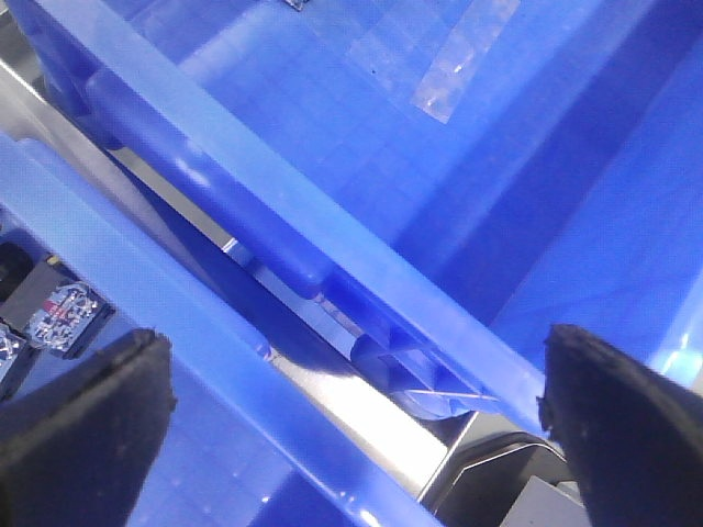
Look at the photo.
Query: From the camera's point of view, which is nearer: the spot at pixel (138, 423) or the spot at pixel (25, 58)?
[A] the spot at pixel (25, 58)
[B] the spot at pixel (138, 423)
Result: B
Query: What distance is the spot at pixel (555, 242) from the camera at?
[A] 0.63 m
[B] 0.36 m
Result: B
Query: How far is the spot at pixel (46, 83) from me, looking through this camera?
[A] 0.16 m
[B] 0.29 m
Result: B
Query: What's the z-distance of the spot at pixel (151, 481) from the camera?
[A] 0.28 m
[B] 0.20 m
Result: A
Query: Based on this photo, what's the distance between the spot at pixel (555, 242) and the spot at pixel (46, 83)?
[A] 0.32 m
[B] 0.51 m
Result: A
